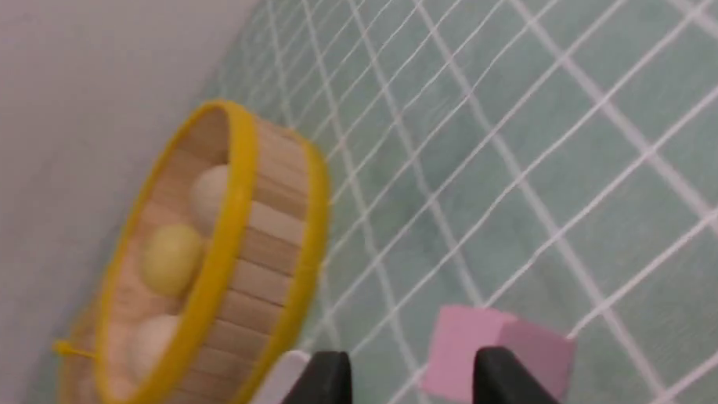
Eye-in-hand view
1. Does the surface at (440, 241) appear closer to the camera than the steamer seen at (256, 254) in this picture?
yep
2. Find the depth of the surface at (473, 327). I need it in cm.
24.3 centimeters or so.
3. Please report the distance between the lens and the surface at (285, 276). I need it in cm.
Roughly 42.2 centimeters from the viewpoint.
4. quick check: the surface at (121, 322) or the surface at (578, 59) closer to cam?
The surface at (578, 59) is in front.
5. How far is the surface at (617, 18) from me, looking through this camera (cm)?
The surface at (617, 18) sits about 30.0 centimeters away.
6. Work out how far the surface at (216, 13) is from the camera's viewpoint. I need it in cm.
The surface at (216, 13) sits about 78.7 centimeters away.
